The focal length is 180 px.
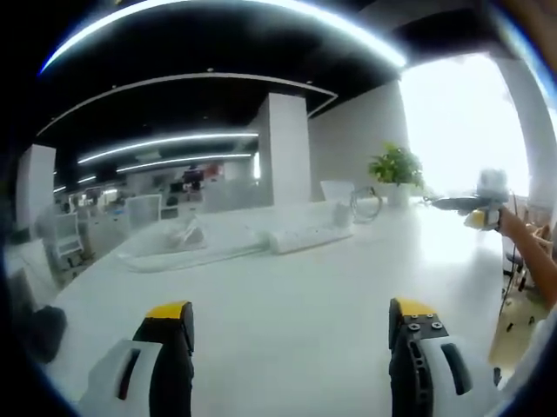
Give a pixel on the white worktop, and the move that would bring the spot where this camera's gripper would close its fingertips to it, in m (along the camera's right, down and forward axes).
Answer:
(287, 286), offset (0.005, 0.035, 0.094)

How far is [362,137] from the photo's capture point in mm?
2526

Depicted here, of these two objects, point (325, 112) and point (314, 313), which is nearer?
point (314, 313)

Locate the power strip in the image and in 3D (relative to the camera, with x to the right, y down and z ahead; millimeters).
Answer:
[309, 239], at (45, 40, 344)

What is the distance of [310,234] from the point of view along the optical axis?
35.0 centimetres

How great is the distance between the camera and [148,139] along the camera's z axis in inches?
127.42

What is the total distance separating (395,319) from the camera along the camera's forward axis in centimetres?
8.0

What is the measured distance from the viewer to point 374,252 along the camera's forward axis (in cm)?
29.8

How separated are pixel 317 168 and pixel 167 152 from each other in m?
3.562

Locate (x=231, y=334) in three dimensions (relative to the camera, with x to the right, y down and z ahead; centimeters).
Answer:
(-4.8, 10.3, 13.4)

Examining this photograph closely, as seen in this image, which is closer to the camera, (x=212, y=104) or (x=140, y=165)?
(x=212, y=104)

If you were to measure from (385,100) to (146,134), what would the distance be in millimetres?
4940

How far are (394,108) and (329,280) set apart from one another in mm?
2664

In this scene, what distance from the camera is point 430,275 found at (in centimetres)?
18.7

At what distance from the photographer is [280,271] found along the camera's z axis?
26.0cm

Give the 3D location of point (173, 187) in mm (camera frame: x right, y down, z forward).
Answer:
(-2709, -744, 3824)

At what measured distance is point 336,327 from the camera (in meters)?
0.139

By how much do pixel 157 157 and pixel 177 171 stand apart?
0.645m

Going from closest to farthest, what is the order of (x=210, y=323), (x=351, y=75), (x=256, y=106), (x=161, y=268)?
(x=210, y=323) → (x=161, y=268) → (x=351, y=75) → (x=256, y=106)
